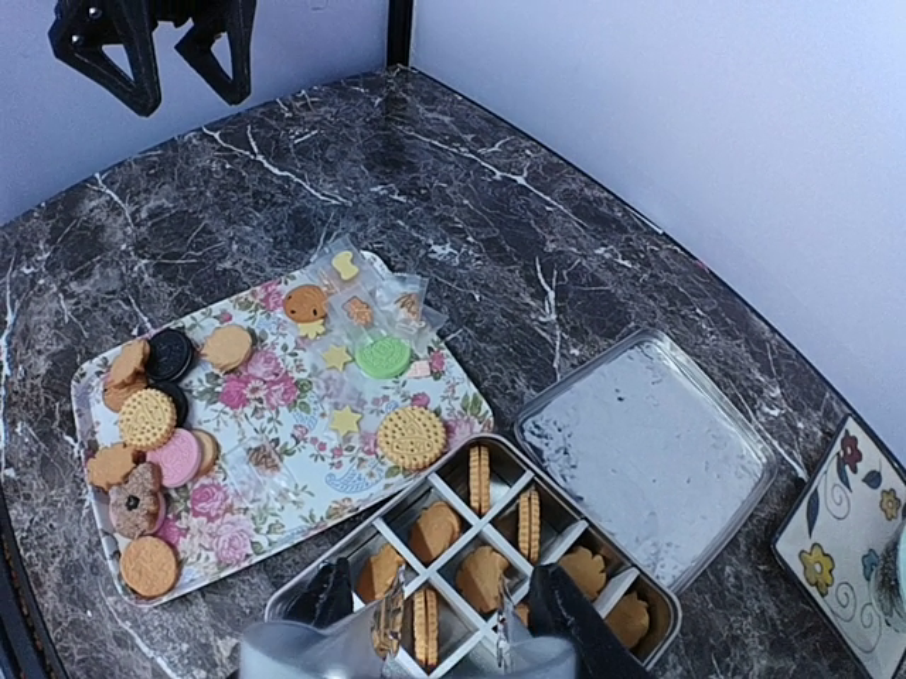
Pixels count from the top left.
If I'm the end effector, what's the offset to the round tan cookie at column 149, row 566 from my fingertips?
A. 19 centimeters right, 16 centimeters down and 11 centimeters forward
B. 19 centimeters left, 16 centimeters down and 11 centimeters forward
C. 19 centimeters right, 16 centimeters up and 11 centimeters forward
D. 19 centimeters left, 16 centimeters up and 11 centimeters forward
B.
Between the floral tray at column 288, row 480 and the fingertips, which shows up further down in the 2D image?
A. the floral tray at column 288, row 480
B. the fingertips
B.
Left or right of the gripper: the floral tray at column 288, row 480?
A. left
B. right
A.
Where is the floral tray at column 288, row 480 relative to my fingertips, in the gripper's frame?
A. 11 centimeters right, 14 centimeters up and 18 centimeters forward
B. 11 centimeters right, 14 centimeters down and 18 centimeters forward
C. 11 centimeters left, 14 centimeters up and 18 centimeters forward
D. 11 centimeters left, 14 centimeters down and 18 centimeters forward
D.
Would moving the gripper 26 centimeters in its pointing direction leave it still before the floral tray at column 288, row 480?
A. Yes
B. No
B.
